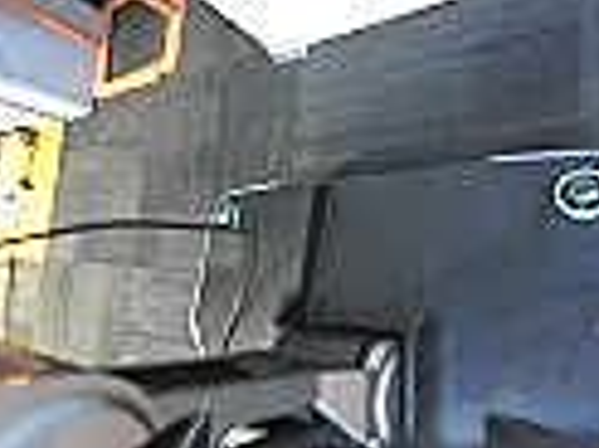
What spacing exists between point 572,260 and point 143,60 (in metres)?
1.448

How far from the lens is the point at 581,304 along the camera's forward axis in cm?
47.5

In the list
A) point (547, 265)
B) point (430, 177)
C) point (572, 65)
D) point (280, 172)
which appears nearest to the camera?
point (547, 265)

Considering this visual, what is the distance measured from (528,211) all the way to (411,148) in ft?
1.384

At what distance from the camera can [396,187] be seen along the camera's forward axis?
0.689 metres

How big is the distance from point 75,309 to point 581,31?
1636 millimetres

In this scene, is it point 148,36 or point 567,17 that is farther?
point 148,36

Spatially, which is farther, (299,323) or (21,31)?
(21,31)

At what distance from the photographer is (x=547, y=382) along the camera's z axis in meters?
0.472

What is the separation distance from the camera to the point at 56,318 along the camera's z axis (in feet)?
5.133

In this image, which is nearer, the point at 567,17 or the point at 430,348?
the point at 430,348

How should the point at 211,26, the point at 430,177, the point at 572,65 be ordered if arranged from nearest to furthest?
the point at 430,177 → the point at 572,65 → the point at 211,26

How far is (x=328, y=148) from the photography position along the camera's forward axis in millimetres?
1037

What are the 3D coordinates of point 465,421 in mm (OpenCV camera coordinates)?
(192, 230, 503)

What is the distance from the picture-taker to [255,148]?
116.5cm

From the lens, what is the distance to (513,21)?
0.846 metres

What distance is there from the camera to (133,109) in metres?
1.491

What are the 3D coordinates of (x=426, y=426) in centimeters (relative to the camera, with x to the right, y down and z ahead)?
(15.3, 24.6, 52.3)

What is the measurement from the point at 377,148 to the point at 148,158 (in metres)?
0.813

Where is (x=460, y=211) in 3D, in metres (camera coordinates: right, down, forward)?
(0.213, -0.016, 0.577)

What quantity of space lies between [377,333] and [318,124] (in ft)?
2.026

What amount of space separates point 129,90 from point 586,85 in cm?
136.7

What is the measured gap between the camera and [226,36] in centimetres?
128.8
